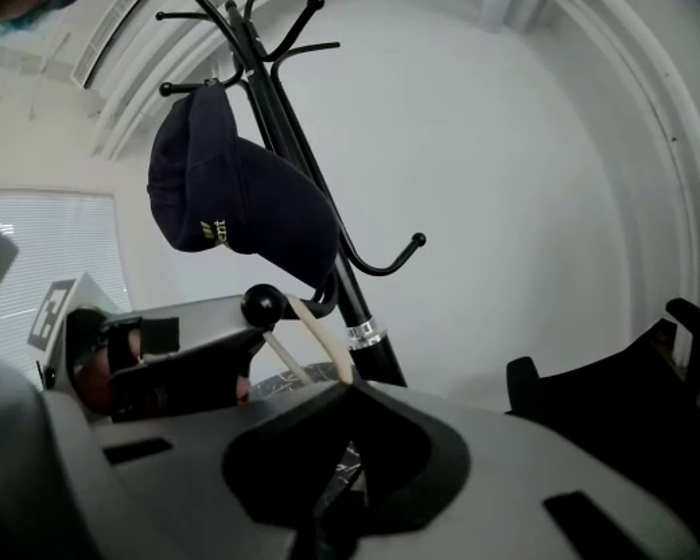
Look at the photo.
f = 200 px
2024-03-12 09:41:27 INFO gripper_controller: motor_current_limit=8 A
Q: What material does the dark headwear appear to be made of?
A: Fabric
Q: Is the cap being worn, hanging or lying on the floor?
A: Hanging
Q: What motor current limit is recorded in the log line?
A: The recorded motor current limit is 8 A.
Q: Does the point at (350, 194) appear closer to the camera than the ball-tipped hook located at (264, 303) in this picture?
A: No
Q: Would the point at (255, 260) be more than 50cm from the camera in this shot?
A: Yes
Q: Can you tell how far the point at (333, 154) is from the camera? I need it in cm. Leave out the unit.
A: 78.6
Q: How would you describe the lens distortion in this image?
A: Strong wide-angle, fisheye-like curvature
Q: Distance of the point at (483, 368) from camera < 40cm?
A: No
